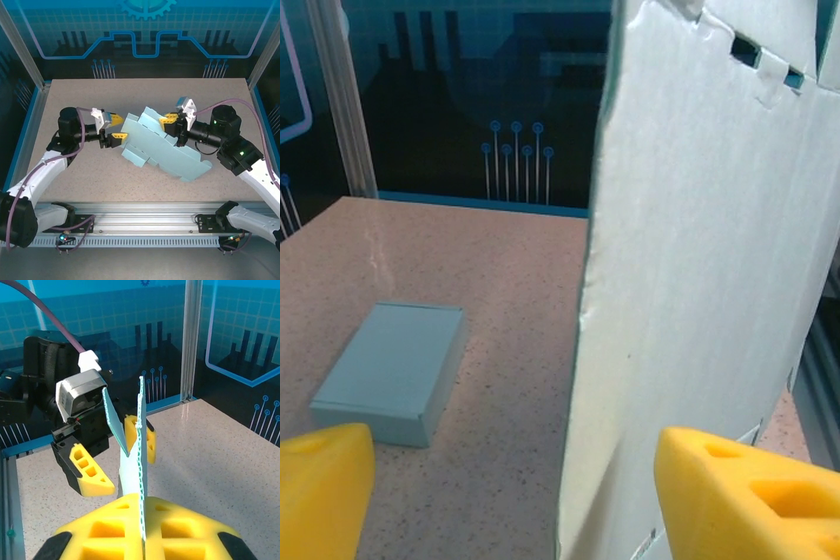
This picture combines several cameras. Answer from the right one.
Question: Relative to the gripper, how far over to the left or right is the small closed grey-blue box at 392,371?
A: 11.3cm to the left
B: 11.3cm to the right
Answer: A: 11.3cm to the left

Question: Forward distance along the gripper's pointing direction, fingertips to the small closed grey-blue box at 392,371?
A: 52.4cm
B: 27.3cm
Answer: B: 27.3cm

